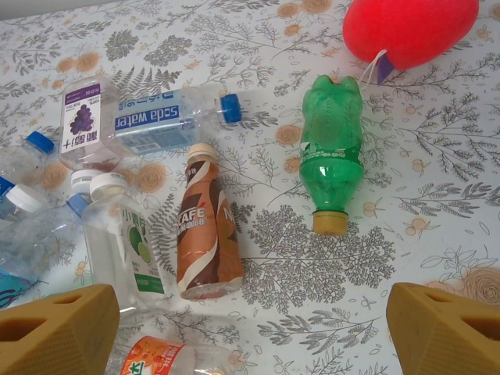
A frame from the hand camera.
Someone named the side of the green bottle seen at (331, 148) that the red plush toy is on and got it wrong. Which side did they name, right or left?
left

If a robot asked for the item further right, in the camera's view, chose wrongly, which did it take, the red plush toy or the brown coffee bottle seen at (207, 234)?
the brown coffee bottle

If the arm must approach the brown coffee bottle seen at (207, 234) from the side without crossing over the green bottle seen at (331, 148) in the image, should it come from the left or right?
left

